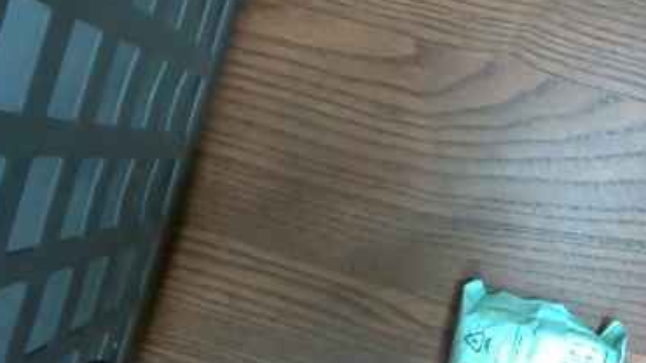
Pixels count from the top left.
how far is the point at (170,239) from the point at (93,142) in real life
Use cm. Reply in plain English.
The distance of the point at (93,142) from the point at (170,239) is about 11.0 cm.
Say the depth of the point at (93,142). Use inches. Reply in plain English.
From the viewpoint of this photo, the point at (93,142) is 8.0 in away.
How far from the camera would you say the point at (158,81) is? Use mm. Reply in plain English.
Seen from the camera, the point at (158,81) lies at a depth of 234 mm.
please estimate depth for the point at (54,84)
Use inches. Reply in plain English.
In camera coordinates, the point at (54,84) has a depth of 6.8 in.
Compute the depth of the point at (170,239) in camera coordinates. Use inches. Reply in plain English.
From where the picture was taken, the point at (170,239) is about 12.0 in away.
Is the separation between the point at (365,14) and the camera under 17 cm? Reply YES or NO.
NO
